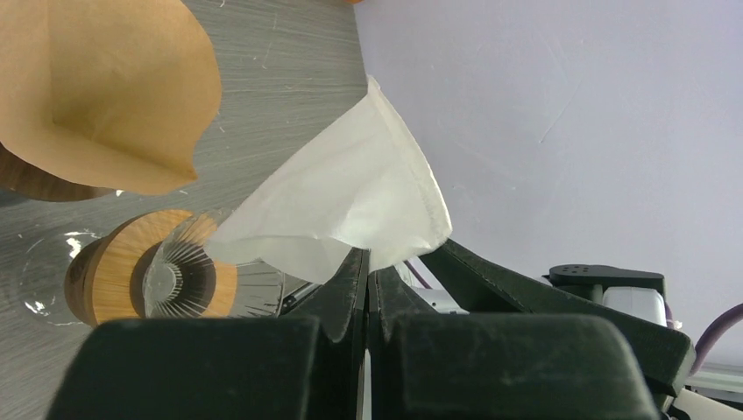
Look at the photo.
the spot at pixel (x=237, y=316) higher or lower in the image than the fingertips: lower
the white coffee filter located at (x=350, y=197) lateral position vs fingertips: left by 0.6 cm
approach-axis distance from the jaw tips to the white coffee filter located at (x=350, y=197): 2.8 cm
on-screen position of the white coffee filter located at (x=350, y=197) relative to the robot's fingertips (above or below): above
